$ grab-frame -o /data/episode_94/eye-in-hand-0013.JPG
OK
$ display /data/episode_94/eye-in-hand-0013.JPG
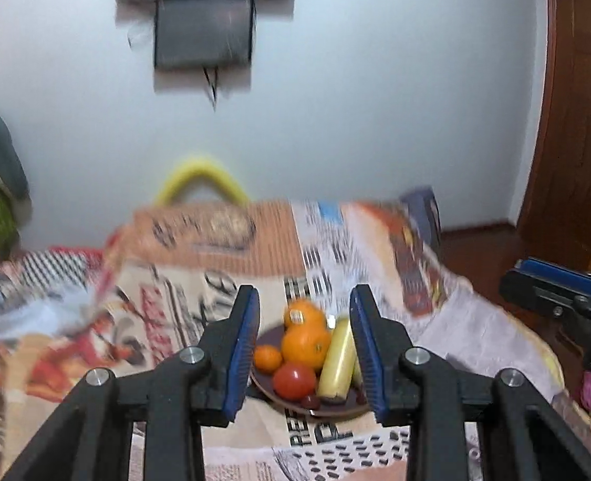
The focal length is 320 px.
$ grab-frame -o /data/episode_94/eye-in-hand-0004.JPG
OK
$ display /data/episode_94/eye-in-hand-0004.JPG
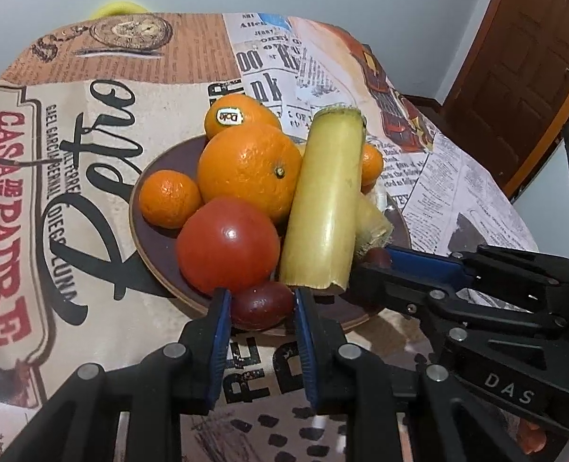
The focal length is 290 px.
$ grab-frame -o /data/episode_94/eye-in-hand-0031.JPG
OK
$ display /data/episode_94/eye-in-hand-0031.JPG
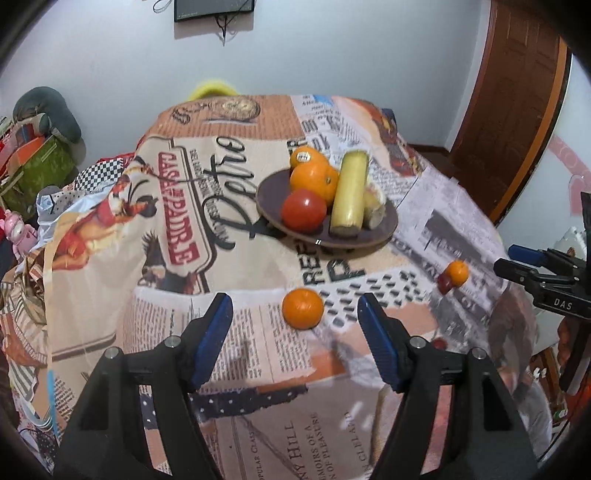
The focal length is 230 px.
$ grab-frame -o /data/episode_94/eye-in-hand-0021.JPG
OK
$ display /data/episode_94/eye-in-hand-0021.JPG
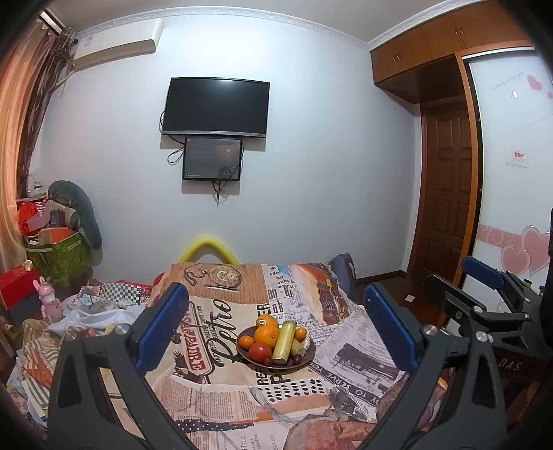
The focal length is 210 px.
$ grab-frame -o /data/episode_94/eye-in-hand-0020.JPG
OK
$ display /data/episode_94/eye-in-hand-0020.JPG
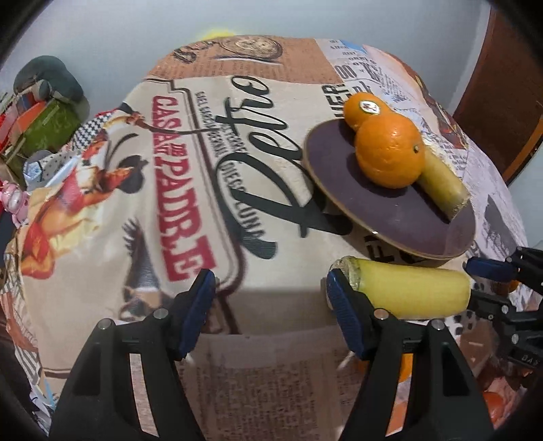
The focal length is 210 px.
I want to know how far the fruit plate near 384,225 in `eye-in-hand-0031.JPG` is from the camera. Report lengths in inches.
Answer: 10.9 in, roughly.
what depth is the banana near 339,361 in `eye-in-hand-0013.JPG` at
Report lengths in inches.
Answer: I'd estimate 13.8 in.
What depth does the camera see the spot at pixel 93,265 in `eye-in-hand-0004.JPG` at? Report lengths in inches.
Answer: Close to 5.7 in.
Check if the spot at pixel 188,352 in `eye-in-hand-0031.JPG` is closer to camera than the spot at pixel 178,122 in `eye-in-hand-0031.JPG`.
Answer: yes
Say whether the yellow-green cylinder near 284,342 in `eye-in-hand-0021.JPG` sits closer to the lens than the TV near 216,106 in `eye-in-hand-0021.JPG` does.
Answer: yes
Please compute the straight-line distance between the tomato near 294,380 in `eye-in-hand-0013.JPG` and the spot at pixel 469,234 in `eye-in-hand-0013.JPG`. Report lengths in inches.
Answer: 81.5 in
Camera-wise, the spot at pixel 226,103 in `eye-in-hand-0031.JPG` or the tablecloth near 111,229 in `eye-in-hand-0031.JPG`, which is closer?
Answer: The nearer one is the tablecloth near 111,229 in `eye-in-hand-0031.JPG`.
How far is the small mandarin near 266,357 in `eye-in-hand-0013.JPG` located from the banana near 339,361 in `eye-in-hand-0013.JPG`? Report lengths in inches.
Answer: Roughly 3.5 in.
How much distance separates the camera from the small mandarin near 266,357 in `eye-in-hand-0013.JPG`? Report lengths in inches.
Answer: Looks like 14.7 in.
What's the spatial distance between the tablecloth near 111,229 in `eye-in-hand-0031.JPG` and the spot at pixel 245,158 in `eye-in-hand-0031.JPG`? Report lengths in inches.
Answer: Best guess: 10.2 in.
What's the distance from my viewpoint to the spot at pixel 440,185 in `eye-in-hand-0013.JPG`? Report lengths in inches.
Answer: I'd say 67.8 in.
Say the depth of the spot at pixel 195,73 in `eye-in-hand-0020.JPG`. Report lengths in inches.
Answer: Approximately 10.0 in.
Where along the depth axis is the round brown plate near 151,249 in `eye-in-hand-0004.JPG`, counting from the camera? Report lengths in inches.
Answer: It's about 5.6 in away.
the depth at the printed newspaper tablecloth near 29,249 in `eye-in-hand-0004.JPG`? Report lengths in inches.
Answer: 5.4 in from the camera.
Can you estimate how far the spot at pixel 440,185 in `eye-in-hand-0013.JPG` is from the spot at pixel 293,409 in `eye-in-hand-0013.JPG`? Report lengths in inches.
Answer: Around 66.7 in, point to point.
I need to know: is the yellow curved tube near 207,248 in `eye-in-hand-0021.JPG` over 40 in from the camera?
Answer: yes
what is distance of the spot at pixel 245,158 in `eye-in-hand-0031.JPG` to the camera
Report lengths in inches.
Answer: 15.3 in from the camera.
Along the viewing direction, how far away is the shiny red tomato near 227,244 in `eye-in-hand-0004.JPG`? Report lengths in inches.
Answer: Maybe 4.8 in.
